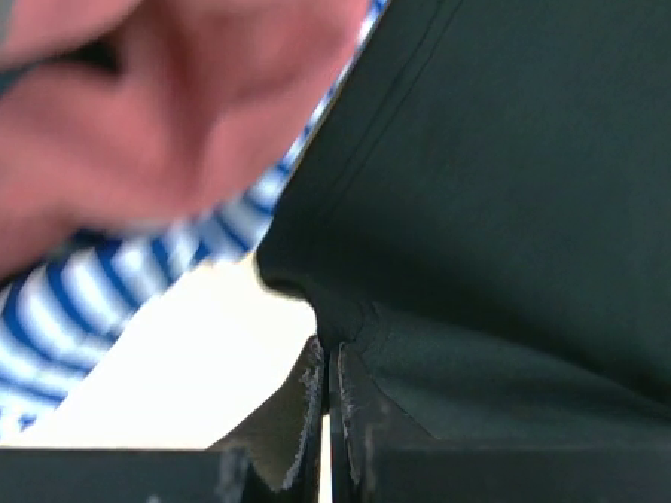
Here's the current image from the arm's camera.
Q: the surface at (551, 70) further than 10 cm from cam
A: yes
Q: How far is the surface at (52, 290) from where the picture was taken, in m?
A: About 0.108 m from the camera.
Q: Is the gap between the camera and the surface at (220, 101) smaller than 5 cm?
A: no
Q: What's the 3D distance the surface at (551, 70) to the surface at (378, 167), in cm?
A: About 7.7 cm.
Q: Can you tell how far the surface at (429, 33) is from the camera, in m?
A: 0.210 m, roughly.
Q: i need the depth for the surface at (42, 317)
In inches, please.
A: Somewhere near 4.2 in.
